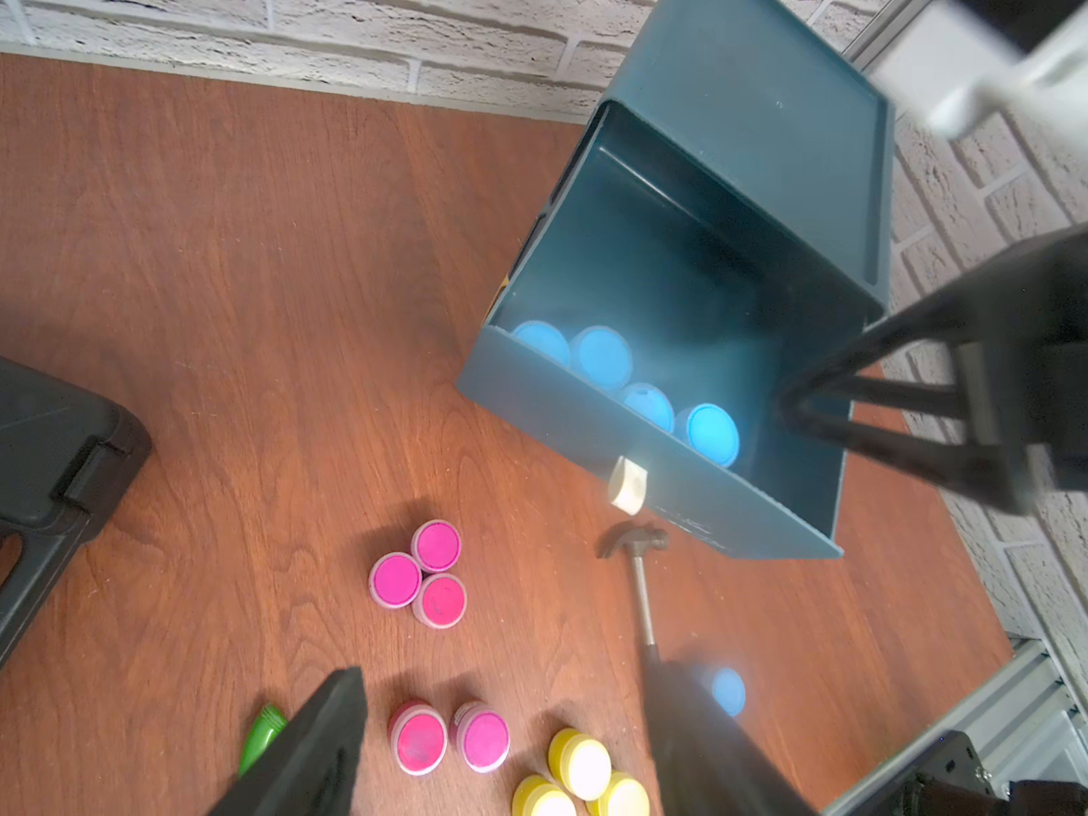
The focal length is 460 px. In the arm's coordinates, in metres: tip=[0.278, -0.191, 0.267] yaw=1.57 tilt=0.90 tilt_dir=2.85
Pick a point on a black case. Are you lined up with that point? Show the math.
Black case: at (1, 451)
Where the gripper would land if it went straight down: (386, 634)
Offset right in the image ≈ -0.202 m
Offset up in the image ≈ 0.082 m
Image right, in the arm's axes = (cos(yaw), sin(yaw)) = (cos(1.57), sin(1.57)) = (0.001, 1.000)
Image up, in the arm's axes = (-sin(yaw), cos(yaw)) = (-1.000, 0.001)
Move = offset right × image right + offset up × image up = -0.202 × (0.001, 1.000) + 0.082 × (-1.000, 0.001) = (-0.082, -0.202) m
New position = tip + move = (0.278, -0.191) + (-0.082, -0.202) = (0.196, -0.393) m
Length of the move = √((-0.082)² + (-0.202)²) = 0.218 m
Lined up (within 0.02 m)? 0.218 ≥ 0.02, so no
